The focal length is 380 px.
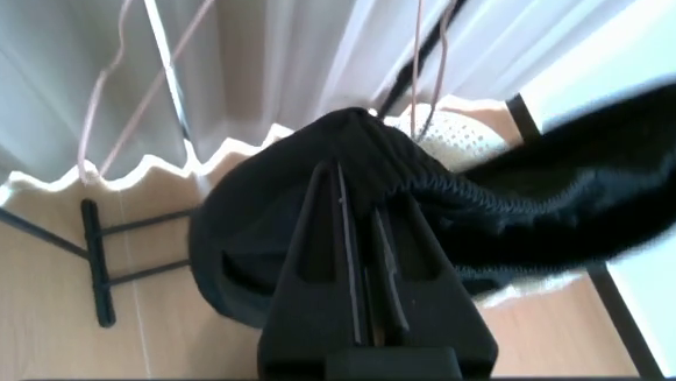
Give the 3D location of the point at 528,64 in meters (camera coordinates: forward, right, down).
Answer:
(1.488, 0.742, -0.491)

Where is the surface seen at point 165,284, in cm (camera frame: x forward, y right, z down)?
(119.3, -54.9, 30.0)

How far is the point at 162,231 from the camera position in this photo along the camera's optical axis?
1243 millimetres

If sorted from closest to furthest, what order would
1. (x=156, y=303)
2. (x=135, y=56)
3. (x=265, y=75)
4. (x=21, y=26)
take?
(x=21, y=26) < (x=135, y=56) < (x=265, y=75) < (x=156, y=303)

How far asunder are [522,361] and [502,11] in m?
1.19

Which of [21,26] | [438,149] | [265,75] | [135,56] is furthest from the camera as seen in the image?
[438,149]

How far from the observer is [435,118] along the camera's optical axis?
1.32 metres

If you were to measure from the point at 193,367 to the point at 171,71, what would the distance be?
861 mm

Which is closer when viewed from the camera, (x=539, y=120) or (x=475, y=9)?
(x=475, y=9)

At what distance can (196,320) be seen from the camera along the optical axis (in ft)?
3.87

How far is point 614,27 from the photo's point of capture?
130.4cm

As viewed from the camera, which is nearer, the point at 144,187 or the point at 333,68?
the point at 333,68

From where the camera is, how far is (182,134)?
110.6 cm

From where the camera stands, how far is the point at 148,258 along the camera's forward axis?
1.21 m

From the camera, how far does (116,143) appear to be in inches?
42.28

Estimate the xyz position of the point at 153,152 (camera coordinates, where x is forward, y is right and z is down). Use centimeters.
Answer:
(123.4, -61.4, -12.8)

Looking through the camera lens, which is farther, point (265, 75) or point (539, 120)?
point (539, 120)

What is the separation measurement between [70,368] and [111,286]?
242 millimetres

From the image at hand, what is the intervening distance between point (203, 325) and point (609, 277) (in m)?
1.52

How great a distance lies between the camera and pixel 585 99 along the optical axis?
1.46 m

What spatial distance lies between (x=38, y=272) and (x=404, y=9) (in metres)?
1.29

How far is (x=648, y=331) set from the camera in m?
1.44

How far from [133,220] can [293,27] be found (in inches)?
32.17
